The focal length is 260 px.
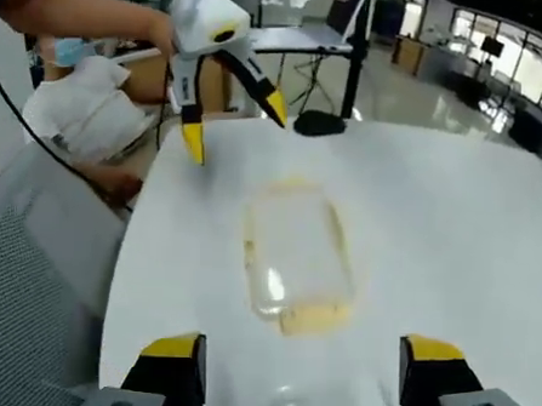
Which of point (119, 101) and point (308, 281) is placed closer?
point (308, 281)

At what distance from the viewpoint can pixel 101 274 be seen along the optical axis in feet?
0.84

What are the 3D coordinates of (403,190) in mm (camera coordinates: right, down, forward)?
(200, -22, 356)

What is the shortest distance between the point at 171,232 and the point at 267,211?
0.12m

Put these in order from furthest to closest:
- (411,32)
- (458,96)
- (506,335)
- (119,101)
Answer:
(411,32) → (458,96) → (119,101) → (506,335)

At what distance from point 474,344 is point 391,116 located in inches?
107.30

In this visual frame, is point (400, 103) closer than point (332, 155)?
No

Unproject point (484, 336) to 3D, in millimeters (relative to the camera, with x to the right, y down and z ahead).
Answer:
(238, 146, 184)

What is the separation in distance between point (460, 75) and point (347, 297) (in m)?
5.40

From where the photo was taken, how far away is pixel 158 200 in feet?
1.12

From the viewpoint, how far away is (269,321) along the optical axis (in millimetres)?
221

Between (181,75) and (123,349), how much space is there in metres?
0.29

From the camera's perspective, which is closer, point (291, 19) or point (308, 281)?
point (308, 281)

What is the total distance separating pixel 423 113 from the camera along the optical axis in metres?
2.64

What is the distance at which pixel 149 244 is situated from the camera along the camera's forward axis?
0.942 feet

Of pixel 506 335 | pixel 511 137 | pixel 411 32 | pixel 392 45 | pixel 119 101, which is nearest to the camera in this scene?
pixel 506 335

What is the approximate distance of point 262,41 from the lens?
51.8 cm

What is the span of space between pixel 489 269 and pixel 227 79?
77.30 inches

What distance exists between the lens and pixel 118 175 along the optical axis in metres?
0.61

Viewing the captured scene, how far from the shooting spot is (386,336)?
204 millimetres

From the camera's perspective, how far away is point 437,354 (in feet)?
0.23

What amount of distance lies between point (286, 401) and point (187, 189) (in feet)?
0.96

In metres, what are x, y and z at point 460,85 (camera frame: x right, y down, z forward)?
(3.528, -2.406, 3.587)
